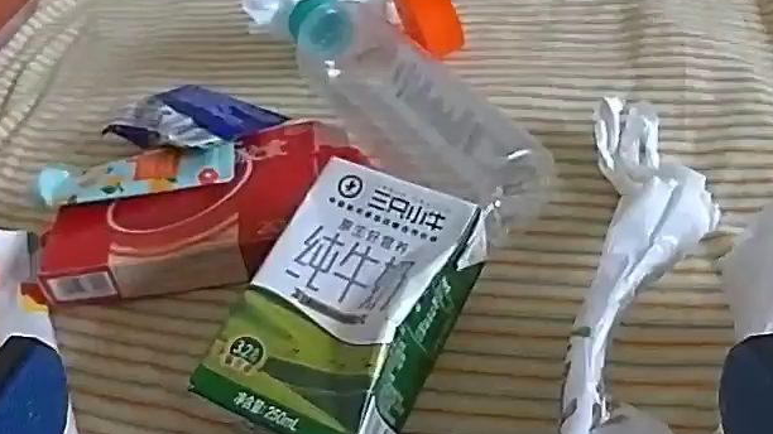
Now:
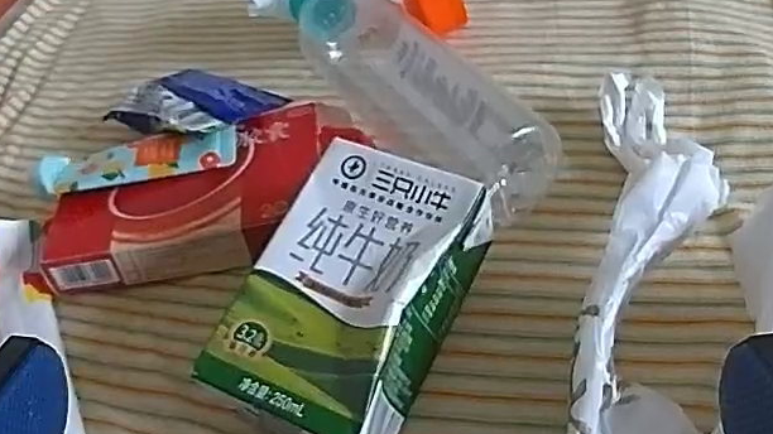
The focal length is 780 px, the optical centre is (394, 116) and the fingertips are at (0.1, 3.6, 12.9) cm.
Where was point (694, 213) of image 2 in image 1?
[685, 236]
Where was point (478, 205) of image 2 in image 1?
[472, 225]
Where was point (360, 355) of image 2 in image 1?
[354, 371]
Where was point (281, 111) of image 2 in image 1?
[278, 129]
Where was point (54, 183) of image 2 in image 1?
[53, 196]
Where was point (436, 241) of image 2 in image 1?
[430, 261]
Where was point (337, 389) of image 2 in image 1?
[331, 404]
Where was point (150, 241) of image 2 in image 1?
[148, 255]
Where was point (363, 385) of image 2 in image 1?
[356, 401]
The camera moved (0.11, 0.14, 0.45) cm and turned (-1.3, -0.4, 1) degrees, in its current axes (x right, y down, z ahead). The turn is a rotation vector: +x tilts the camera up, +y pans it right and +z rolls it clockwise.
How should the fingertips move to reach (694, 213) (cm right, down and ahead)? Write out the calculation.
In image 1: (685, 236)
Lens distortion: too large to triangulate
Depth by eye ≈ 26.1 cm
Right of the camera ≈ 10.7 cm
Down from the camera ≈ 3.5 cm
Offset = (right, down, depth) - fingertips = (10.7, 3.5, 26.1) - (0.1, 3.6, 12.9) = (10.6, -0.1, 13.2) cm
If I closed now, would that point be between the fingertips? no
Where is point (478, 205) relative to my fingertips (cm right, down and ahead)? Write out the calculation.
In image 1: (472, 225)
Lens distortion: small
Without the rotation = (472, 225) rotated by (1.3, 0.4, -1) degrees = (479, 206)
Shift in x = 479 - 478 = 1 px, too small to triangulate
Depth by eye ≈ 27.1 cm
Right of the camera = (x - centre x) * depth / focal length = (478 - 394) * 27.1 / 780 = 2.9 cm
Down from the camera = (y - centre y) * depth / focal length = (205 - 116) * 27.1 / 780 = 3.1 cm
Offset = (right, down, depth) - fingertips = (2.9, 3.1, 27.1) - (0.1, 3.6, 12.9) = (2.8, -0.5, 14.2) cm
If I closed now, would that point be between the fingertips? no
